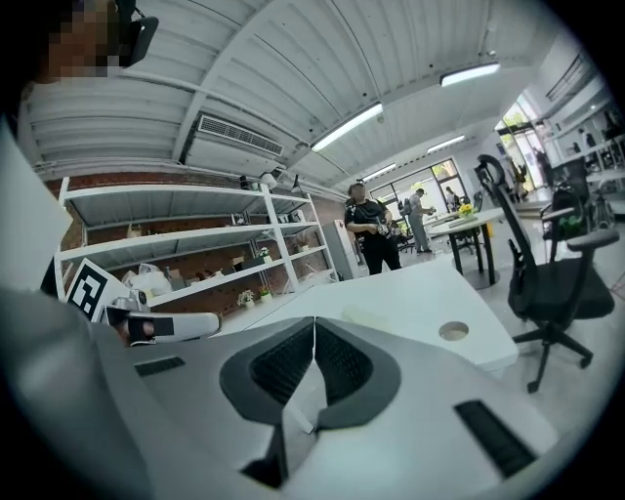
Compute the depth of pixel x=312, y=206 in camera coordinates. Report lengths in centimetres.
About 256.7 cm.
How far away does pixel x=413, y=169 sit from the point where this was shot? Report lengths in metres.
About 4.322 m.
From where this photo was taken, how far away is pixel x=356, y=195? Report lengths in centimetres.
About 176.4 cm.
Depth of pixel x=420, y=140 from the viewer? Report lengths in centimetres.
About 271.3 cm.
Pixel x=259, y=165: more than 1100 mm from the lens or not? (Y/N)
Y.
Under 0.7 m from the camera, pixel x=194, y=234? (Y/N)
N.
